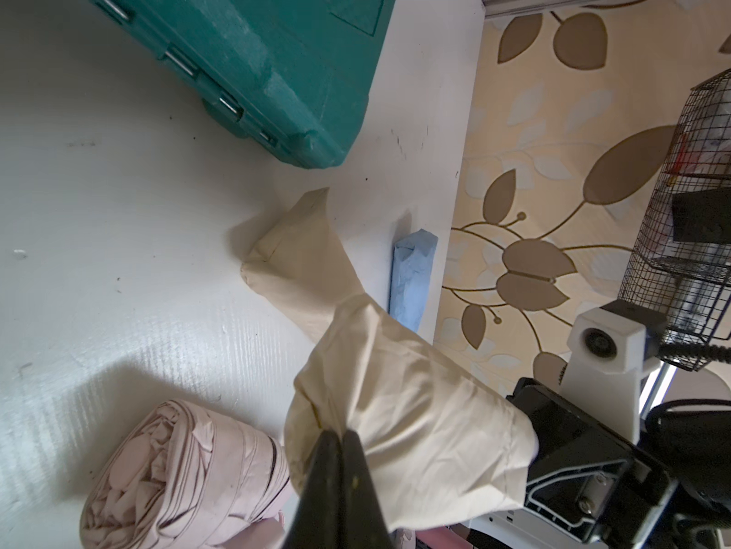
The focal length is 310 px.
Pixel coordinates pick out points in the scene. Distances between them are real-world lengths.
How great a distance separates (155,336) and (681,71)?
77.3cm

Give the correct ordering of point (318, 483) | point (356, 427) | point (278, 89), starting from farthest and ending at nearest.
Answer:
point (278, 89), point (356, 427), point (318, 483)

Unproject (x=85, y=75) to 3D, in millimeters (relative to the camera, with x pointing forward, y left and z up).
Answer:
(108, 108, 72)

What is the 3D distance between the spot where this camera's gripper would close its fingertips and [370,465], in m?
0.021

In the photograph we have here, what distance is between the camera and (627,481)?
0.219 metres

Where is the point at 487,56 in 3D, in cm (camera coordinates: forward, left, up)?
(62.6, -23.8, 40.5)

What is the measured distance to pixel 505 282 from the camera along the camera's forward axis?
723 millimetres

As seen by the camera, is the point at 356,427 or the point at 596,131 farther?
the point at 596,131

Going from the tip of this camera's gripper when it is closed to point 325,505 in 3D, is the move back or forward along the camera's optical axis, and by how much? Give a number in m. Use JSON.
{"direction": "back", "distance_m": 0.030}

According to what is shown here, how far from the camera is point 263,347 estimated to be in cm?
22.8

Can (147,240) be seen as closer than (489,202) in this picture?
Yes

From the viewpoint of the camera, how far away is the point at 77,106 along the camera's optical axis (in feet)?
0.353

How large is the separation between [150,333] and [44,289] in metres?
0.049

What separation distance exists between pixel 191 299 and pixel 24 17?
4.73 inches

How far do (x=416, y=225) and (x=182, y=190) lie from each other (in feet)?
1.221

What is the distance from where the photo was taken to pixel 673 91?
1.729ft

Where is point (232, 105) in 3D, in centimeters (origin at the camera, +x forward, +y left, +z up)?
(13.2, 6.0, 7.1)

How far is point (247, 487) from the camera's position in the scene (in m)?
0.174

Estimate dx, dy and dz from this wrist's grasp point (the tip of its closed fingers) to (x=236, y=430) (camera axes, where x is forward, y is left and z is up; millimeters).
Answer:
(81, 69, -37)

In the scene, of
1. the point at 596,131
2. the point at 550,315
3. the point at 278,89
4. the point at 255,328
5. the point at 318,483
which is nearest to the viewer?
the point at 318,483

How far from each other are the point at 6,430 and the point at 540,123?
770 millimetres

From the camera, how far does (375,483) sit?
10.9 cm

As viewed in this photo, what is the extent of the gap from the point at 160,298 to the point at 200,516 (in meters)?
0.102

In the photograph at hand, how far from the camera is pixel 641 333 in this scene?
0.677 feet

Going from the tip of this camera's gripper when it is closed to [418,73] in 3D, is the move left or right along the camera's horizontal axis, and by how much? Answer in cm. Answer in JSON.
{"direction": "right", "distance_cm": 6.9}

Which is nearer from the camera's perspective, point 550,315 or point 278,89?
point 278,89

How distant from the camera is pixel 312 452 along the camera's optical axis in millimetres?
86
